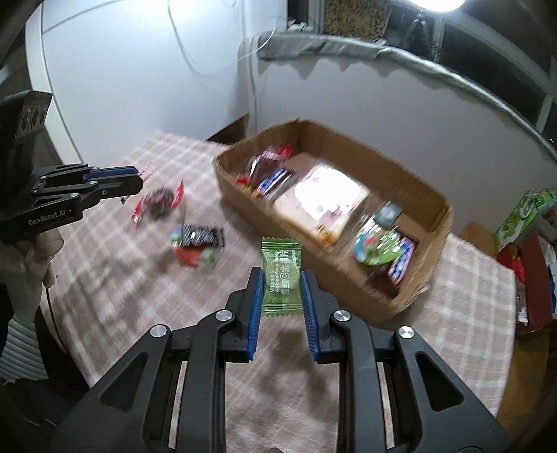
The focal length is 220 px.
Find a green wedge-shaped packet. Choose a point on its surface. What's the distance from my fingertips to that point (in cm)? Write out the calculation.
Where the fingertips would meet: at (281, 279), depth ≈ 12.9 cm
Green wedge-shaped packet: at (281, 253), depth ≈ 12.7 cm
Forward = object depth - fingertip depth = 12.7 - 12.9 = -0.2 cm
Right of the fingertips ≈ 0.0 cm
Down from the fingertips ≈ -1.6 cm
Distance = √(forward² + right² + down²) = √((-0.2)² + 0.0² + (-1.6)²) = 1.6 cm
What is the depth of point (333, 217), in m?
0.219
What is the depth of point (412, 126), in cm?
50.4
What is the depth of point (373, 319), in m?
0.162
